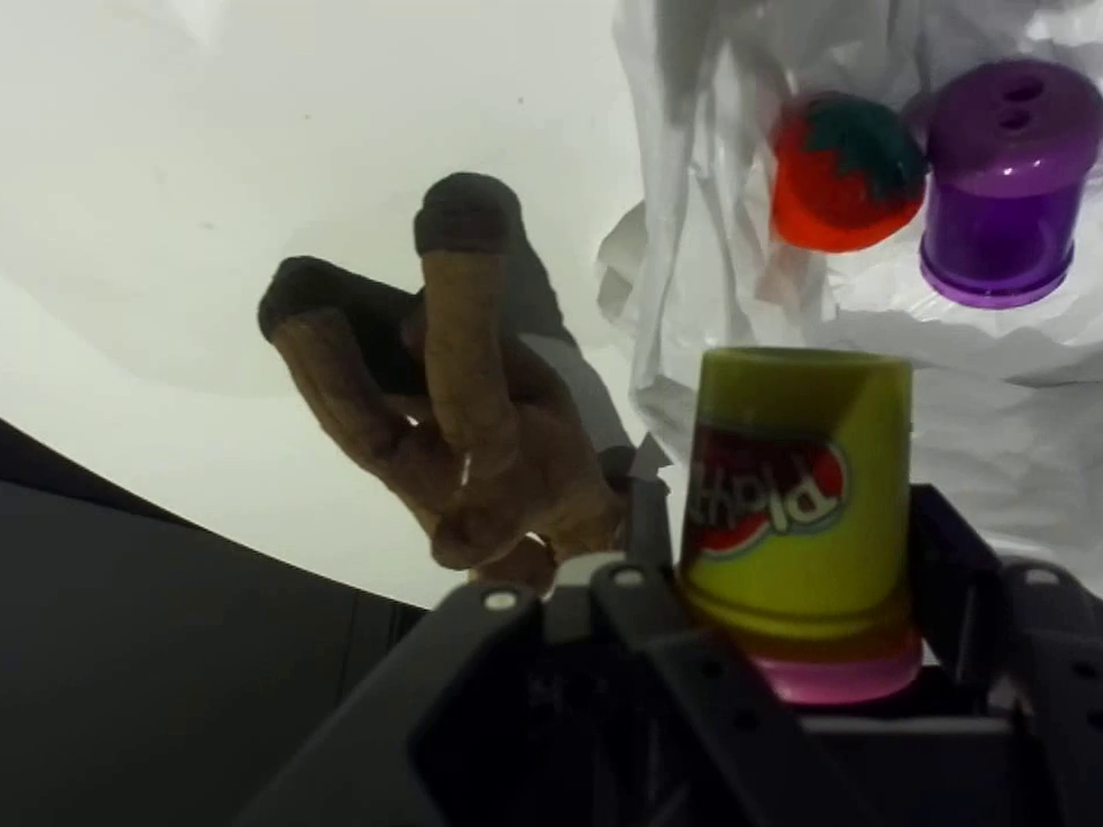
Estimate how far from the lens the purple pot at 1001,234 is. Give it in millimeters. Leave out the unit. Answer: 252
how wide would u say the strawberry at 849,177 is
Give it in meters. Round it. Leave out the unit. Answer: 0.04
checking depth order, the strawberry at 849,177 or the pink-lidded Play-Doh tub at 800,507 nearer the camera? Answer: pink-lidded Play-Doh tub
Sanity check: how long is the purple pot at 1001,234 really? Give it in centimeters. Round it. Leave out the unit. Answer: 7
